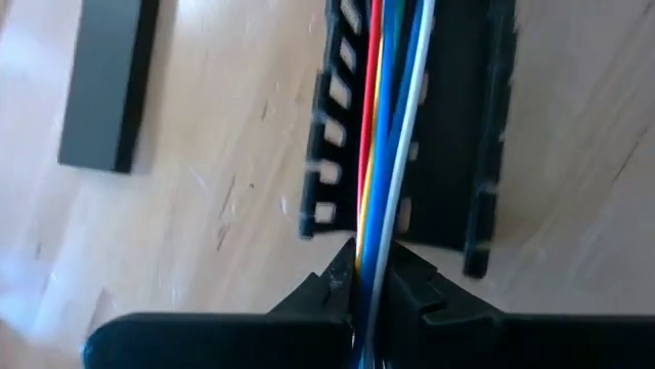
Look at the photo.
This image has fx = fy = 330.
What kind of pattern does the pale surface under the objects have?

Wood grain with darker streaks

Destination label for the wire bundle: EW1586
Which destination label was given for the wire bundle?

The wire bundle's destination label is EW1586.

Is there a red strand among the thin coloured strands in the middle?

Yes, there is

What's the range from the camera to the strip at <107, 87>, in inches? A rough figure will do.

7

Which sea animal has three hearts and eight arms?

An octopus

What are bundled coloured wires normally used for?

Carrying electricity or signals

